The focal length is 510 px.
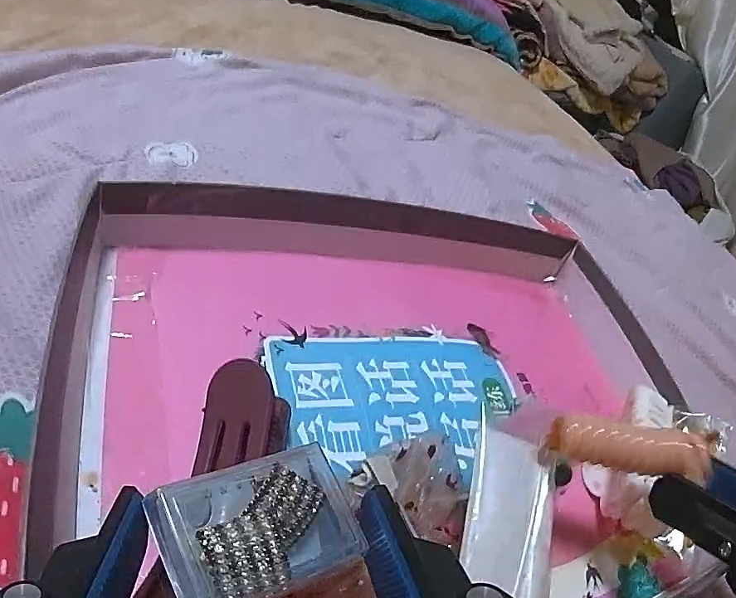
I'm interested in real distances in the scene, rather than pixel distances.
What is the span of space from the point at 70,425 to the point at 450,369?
0.170 m

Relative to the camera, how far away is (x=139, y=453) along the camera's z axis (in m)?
0.163

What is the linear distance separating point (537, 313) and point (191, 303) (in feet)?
0.693

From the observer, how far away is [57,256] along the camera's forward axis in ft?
0.685

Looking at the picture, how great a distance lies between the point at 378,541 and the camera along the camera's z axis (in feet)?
0.324

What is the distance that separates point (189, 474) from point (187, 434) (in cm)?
1.7

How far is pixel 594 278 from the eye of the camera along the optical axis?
32.0 centimetres

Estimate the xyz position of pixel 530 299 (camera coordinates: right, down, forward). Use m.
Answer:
(0.107, -0.003, 0.325)

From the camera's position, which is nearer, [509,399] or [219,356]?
[219,356]

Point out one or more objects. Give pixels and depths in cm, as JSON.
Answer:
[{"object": "shallow pink-lined tray", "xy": [78, 313], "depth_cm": 17.6}]

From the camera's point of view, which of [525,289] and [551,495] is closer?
[551,495]

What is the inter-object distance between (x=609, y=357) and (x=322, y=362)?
19.3cm

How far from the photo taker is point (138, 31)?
0.542m

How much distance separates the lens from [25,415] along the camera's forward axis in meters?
0.150

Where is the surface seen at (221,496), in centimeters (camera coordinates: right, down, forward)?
(-3.0, 4.2, 9.9)

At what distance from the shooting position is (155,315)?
0.693 feet

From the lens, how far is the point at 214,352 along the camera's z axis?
20.7 cm

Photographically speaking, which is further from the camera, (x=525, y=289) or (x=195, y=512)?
(x=525, y=289)
